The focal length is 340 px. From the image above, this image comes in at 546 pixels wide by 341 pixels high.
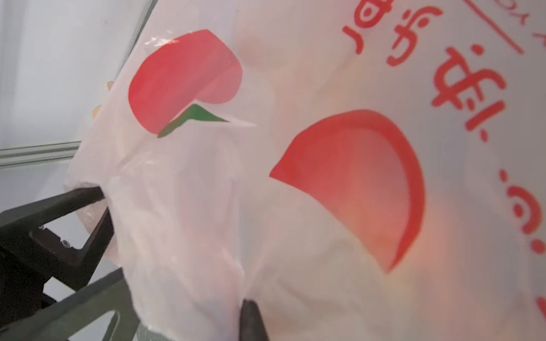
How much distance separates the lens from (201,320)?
0.100 m

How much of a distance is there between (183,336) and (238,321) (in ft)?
0.077

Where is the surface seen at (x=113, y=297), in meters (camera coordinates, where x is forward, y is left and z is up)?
(0.131, 0.061, -0.045)

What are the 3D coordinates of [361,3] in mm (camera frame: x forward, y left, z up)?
(119, -31, 55)

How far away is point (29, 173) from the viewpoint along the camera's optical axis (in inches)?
29.73

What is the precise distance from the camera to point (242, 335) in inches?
3.23

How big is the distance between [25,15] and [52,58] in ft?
0.342

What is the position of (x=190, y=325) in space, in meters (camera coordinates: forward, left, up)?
(0.101, 0.024, -0.041)

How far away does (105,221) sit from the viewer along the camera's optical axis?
20.5 centimetres

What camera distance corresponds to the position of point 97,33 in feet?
1.804

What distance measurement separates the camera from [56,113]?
686 mm

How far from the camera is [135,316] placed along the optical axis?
5.45 inches

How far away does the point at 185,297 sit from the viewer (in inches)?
4.17

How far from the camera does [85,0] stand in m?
0.481
